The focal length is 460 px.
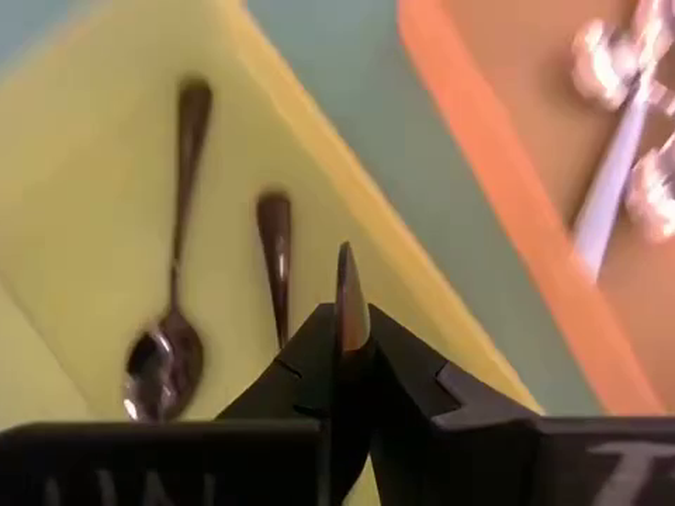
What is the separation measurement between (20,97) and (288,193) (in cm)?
11.8

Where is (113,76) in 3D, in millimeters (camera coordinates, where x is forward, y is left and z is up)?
(199, 100, 79)

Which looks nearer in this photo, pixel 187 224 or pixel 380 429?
pixel 380 429

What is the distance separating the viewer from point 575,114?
0.226 meters

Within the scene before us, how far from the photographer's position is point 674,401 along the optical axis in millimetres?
224

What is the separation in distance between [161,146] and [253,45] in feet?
0.224

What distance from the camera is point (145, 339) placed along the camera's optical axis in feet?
0.731

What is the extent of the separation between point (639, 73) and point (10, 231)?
1.042 ft

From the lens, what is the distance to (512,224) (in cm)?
22.3

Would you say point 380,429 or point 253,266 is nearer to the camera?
point 380,429

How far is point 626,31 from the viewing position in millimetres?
225

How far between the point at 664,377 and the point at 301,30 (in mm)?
242

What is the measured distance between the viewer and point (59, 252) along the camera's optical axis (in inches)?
8.91

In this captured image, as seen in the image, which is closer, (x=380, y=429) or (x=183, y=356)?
(x=380, y=429)

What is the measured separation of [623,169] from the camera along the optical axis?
21.8 centimetres

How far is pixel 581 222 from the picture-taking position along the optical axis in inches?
8.68

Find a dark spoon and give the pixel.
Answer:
(345, 281)

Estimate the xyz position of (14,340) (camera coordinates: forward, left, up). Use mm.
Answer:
(221, 163, -44)
